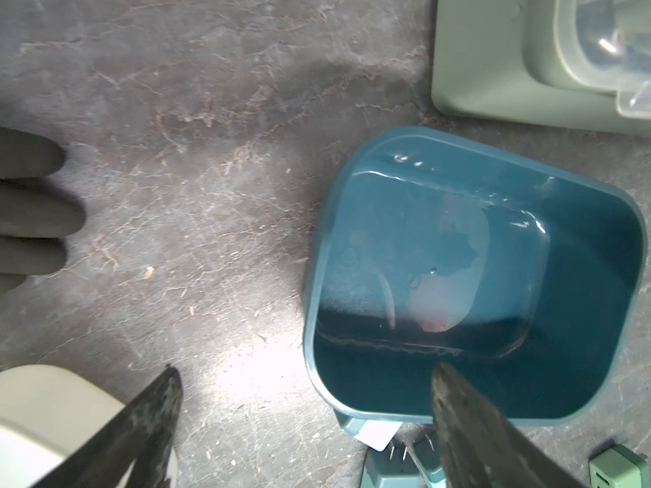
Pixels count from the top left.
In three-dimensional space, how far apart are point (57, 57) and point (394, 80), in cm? roughly 22.4 cm
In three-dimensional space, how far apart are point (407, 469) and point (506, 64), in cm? roughly 28.3 cm
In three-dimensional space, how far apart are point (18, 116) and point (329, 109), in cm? roughly 19.7 cm
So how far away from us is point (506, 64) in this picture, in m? About 0.150 m from the camera.
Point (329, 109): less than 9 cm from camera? No
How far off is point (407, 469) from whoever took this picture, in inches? It's roughly 9.5 in from the lens.
